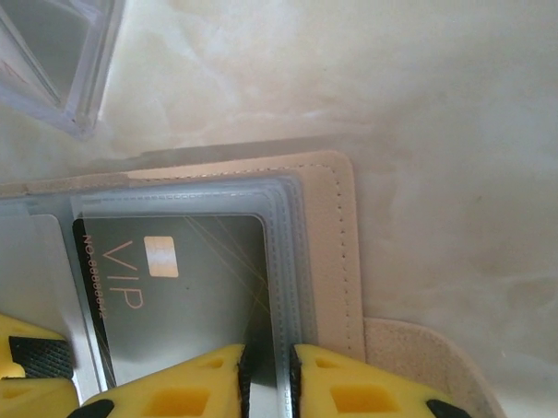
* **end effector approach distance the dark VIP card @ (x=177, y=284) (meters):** 0.012
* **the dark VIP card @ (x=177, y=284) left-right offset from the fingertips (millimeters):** left 25
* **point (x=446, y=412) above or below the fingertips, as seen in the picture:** below
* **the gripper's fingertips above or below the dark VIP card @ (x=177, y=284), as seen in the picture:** below
